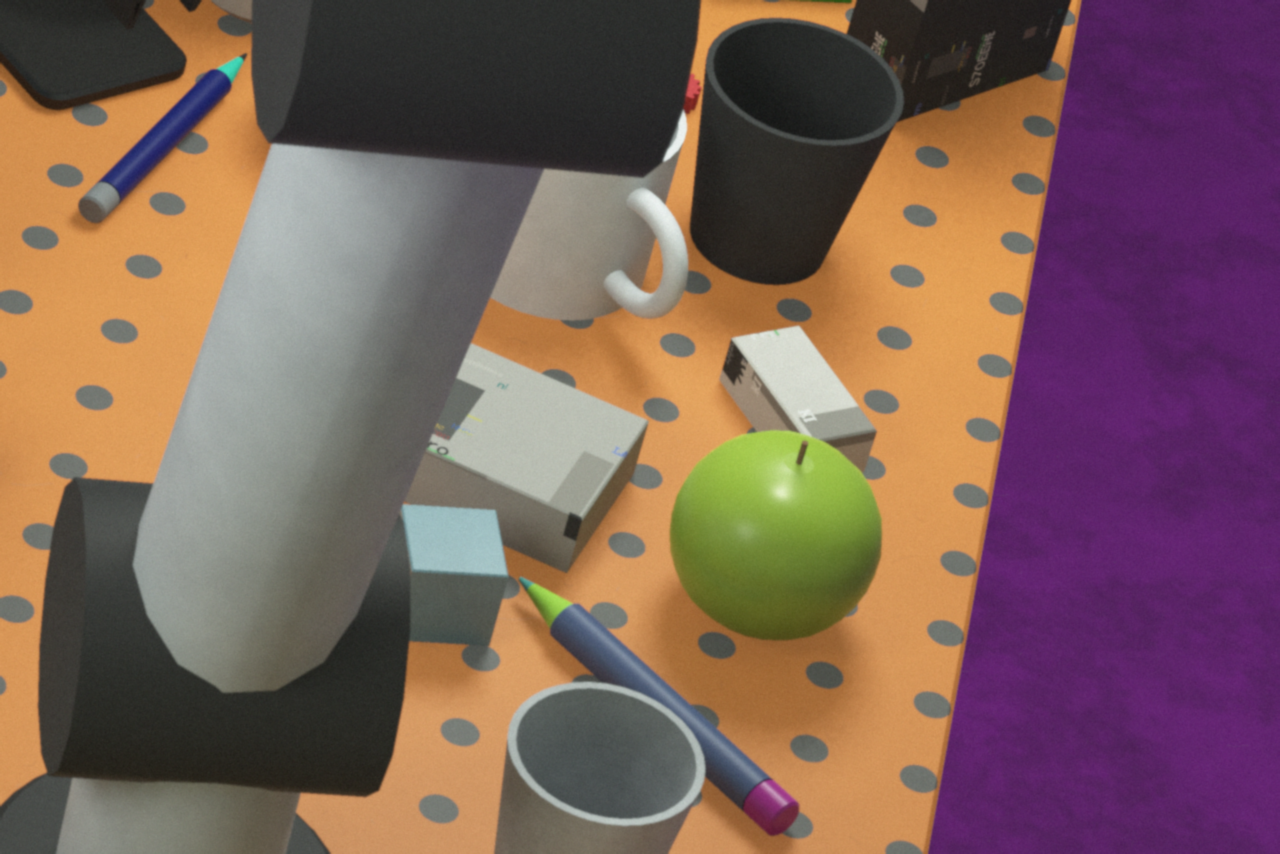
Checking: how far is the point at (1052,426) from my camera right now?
386 centimetres
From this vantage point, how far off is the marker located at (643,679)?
216 centimetres
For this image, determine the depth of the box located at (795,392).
229 centimetres
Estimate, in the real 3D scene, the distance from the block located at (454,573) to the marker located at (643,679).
8 centimetres
